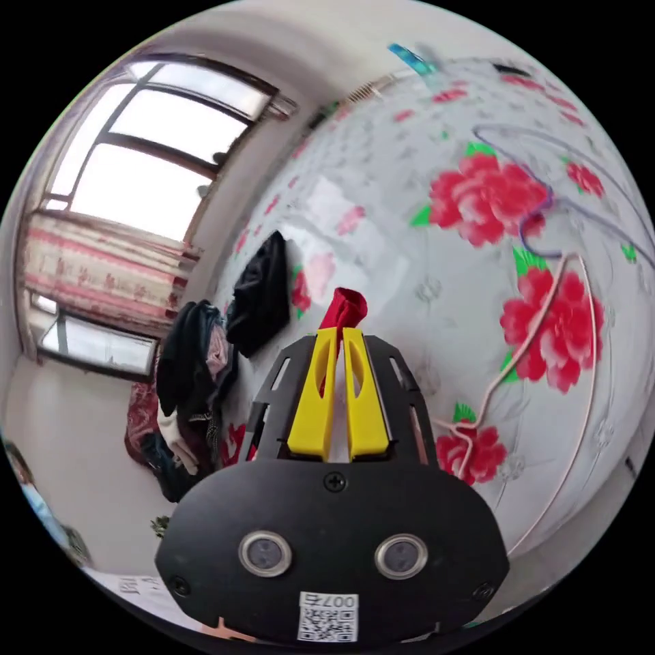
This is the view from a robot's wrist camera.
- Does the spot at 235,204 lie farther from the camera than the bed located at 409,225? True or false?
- true
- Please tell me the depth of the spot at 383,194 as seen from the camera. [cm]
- 30.5 cm
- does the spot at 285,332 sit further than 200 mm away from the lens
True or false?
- true
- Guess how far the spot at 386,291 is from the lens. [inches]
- 10.4 in
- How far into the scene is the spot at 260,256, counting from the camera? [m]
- 0.503 m
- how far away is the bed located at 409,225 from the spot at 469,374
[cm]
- 23.1 cm
